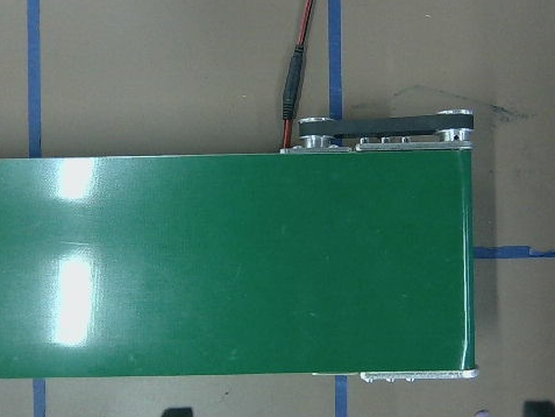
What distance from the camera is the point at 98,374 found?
1.226ft

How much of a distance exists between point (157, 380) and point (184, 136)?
0.649 feet

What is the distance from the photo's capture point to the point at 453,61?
425mm

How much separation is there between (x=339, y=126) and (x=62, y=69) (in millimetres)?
232

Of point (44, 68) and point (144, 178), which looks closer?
point (144, 178)

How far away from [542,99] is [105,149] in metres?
0.35

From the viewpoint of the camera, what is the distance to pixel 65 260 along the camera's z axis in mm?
379

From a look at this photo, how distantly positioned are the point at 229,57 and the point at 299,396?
0.915 ft

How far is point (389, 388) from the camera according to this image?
42.9 centimetres

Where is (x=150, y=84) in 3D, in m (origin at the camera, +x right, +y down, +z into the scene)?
(-0.101, -0.100, 0.442)

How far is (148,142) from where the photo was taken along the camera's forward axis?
44.2 centimetres

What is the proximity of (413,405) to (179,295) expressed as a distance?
21.0cm

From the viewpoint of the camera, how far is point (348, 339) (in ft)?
1.20

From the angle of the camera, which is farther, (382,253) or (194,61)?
(194,61)

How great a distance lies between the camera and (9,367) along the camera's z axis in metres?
0.38

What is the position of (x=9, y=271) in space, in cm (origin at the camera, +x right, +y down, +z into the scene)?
(-18.2, 4.3, 38.1)

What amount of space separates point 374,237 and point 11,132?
0.30m

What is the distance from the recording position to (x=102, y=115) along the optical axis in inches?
17.50

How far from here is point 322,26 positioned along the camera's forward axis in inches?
17.01

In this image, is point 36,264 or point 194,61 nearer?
point 36,264

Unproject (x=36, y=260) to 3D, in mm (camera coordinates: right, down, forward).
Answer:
(-164, 35, 380)
